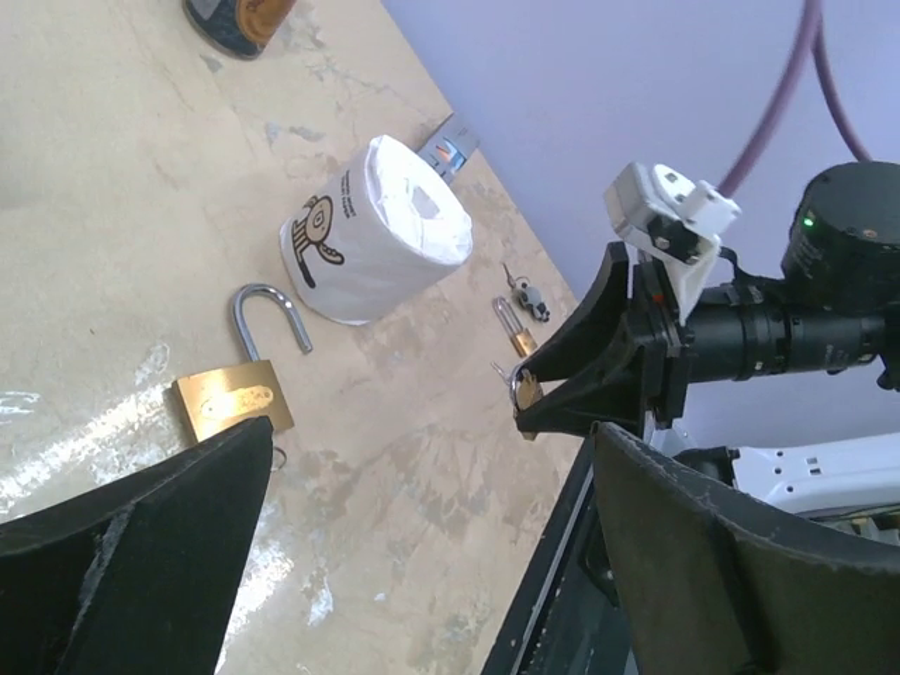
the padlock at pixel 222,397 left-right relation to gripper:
left
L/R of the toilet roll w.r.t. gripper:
left
